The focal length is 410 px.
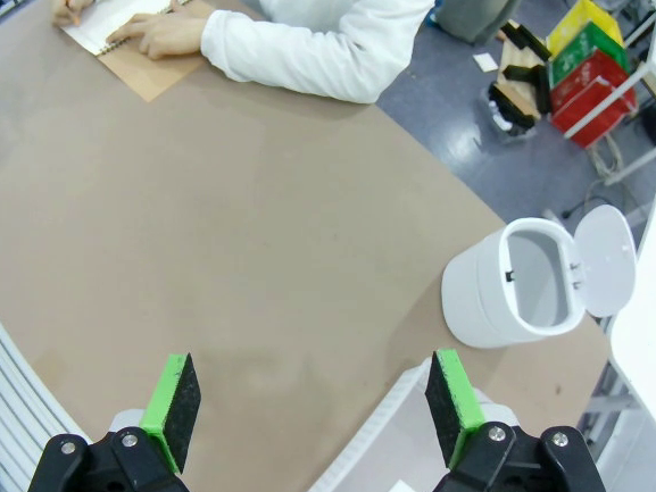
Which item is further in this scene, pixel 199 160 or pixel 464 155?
pixel 464 155

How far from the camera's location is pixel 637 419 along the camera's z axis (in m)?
1.338

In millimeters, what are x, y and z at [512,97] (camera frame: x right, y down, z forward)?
(878, -708, 1752)

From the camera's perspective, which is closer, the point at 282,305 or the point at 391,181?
the point at 282,305

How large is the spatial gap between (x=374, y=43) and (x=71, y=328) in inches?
20.95

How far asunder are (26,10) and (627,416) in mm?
2440

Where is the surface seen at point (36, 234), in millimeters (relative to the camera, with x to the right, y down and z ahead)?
(-371, -15, 437)

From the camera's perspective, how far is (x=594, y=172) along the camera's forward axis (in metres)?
1.919

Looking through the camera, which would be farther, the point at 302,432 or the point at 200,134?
the point at 200,134

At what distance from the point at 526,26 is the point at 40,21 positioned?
2655mm

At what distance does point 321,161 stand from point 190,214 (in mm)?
186

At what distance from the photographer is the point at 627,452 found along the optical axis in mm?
1229

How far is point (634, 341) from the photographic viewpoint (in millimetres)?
588

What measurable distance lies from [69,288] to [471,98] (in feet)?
6.242

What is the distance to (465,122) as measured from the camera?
179.0 cm

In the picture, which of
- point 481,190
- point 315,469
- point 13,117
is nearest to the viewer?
point 315,469

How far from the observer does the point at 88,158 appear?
1.580 ft

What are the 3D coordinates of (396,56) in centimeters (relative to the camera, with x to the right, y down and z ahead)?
(9.6, -26.5, 53.2)

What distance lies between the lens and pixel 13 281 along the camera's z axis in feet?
1.352

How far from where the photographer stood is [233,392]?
1.434ft

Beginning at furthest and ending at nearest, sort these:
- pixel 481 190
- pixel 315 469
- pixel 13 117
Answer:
pixel 481 190
pixel 13 117
pixel 315 469

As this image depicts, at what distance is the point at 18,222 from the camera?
1.425 ft

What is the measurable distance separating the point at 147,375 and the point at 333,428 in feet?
0.728
